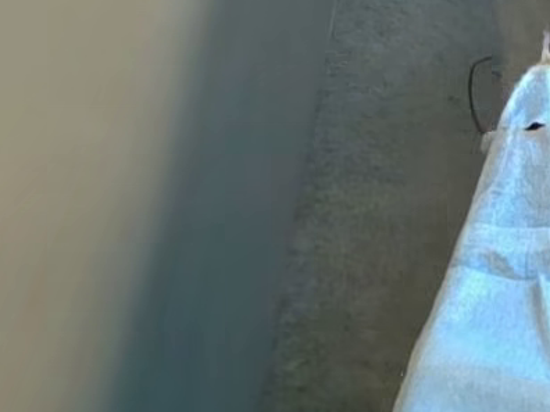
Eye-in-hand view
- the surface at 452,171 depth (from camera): 72.7 cm
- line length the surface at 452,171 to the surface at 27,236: 48.7 cm
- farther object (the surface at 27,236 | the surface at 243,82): the surface at 243,82
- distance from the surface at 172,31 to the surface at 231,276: 12.3 cm
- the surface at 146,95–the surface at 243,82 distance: 8.1 cm
